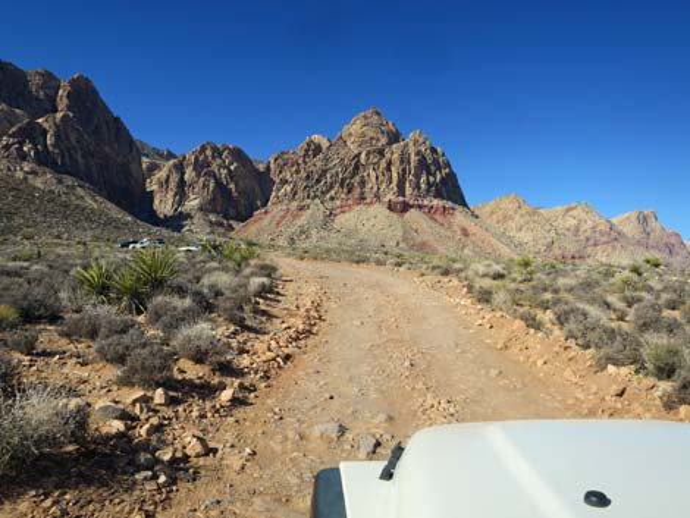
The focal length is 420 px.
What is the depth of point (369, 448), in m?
4.953
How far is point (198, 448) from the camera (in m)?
4.512
